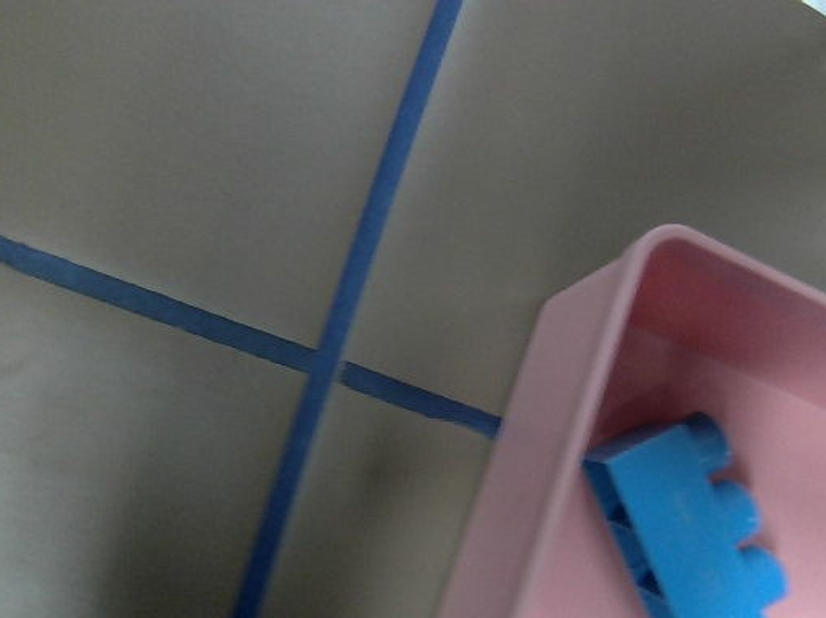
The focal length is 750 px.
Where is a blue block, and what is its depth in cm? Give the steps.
Position in the image: (680, 523)
Edges: (629, 566), (755, 510)
Apparent size = sqrt((755 - 629)^2 + (566 - 510)^2) = 138 px
Real size ≈ 5.8 cm
Distance = focal length * real size / apparent size = 750 * 5.8 / 138 = 31.5 cm
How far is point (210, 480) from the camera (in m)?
0.292
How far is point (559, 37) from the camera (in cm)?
32.1
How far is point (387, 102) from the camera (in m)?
0.303
